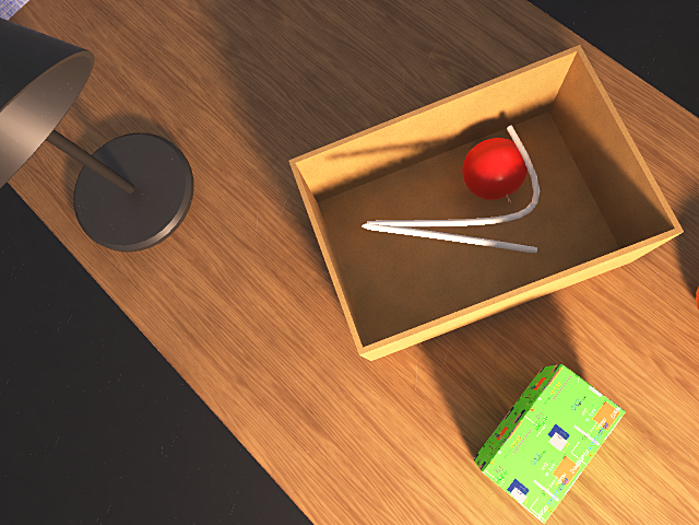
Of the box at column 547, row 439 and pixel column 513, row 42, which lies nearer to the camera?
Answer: the box at column 547, row 439
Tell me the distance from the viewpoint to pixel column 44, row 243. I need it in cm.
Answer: around 171.7 centimetres
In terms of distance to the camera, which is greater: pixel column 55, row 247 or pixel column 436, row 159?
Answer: pixel column 55, row 247
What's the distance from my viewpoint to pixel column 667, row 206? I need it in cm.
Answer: around 47.1 centimetres
